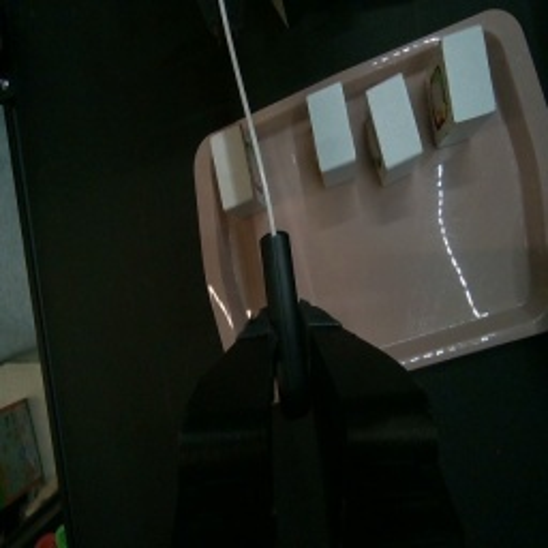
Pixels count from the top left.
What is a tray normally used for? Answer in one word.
Carrying
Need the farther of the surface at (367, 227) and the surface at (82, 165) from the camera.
the surface at (82, 165)
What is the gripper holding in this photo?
A black handle with a thin white rod
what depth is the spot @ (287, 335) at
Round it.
approximately 0.11m
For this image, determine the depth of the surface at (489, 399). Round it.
approximately 0.20m
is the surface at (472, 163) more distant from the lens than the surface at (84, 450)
nope
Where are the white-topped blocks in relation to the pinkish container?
In the pinkish tray
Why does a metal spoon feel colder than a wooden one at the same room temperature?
Metal conducts heat away from your hand faster than wood does.
